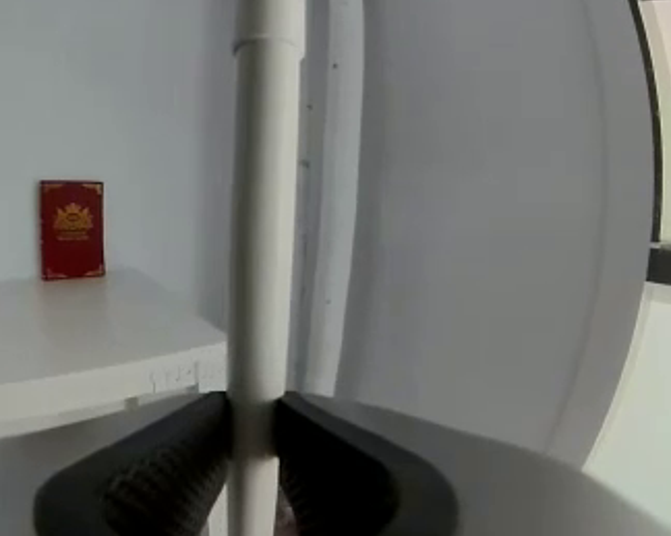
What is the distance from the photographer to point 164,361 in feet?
1.28

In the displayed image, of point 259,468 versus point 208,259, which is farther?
point 208,259

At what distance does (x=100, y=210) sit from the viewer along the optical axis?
2.282 ft

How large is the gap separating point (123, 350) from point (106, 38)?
919mm

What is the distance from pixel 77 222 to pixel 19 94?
40.3 cm

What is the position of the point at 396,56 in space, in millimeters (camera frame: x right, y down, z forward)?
(198, -591, 801)

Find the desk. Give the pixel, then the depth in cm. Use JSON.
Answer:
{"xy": [19, 325], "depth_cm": 36.1}

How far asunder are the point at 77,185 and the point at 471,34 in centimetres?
109.8

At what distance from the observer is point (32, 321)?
0.39 metres

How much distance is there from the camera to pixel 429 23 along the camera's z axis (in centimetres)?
72.0

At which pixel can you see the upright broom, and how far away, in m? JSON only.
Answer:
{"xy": [264, 135], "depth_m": 0.090}

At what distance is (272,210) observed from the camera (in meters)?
0.09

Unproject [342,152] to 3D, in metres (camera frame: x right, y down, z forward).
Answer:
(0.024, -0.276, 0.730)

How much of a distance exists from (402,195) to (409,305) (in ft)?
0.99

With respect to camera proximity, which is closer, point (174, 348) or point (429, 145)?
point (174, 348)

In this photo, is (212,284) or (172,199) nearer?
(172,199)

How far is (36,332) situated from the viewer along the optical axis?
359 millimetres

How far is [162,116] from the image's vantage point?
815 millimetres

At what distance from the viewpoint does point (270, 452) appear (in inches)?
4.20
